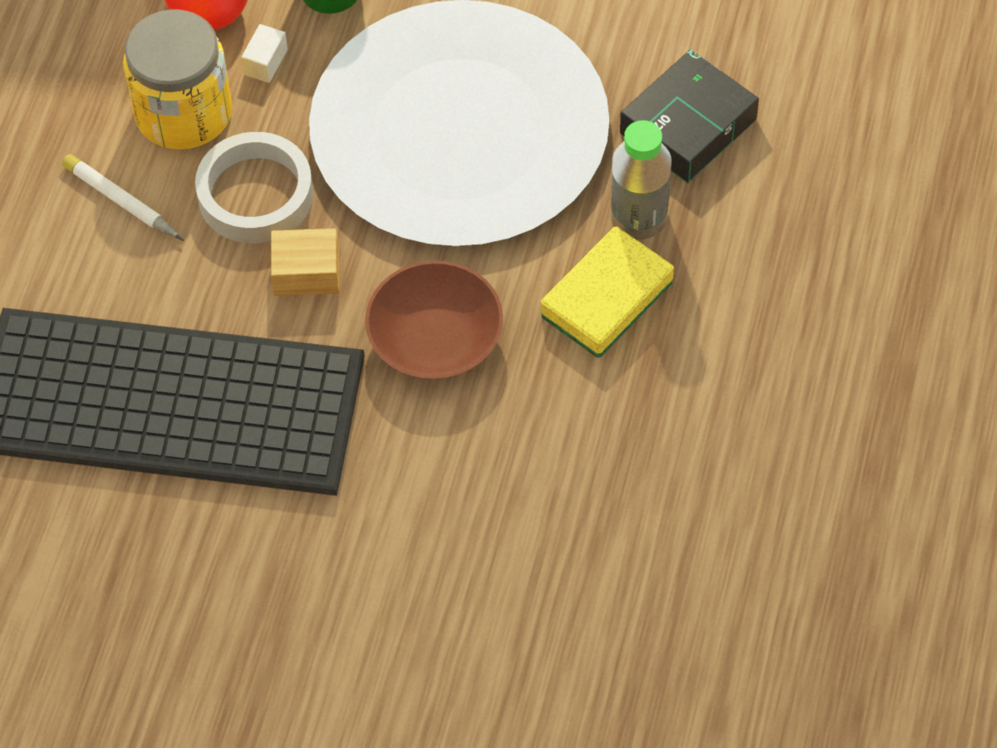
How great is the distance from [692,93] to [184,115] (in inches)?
16.86

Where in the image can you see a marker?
[118,195]

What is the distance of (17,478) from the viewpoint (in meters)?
2.207

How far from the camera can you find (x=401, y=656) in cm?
212.3

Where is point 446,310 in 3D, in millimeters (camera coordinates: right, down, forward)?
(-43, -52, 2275)

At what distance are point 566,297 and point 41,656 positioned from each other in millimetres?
508

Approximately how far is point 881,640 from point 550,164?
1.658 feet

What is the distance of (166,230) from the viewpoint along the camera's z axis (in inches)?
91.07

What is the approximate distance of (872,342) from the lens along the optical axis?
2257 millimetres

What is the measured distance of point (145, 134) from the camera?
2.360 m

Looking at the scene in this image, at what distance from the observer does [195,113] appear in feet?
7.610

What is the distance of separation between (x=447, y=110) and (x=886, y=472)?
49.9 centimetres

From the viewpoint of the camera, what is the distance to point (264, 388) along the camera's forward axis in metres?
2.225

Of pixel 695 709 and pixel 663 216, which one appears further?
pixel 663 216

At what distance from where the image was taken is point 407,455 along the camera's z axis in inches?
87.06

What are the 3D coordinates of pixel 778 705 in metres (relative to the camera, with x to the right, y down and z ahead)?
(0.212, 0.251, 2.098)

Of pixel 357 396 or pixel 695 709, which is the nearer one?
pixel 695 709
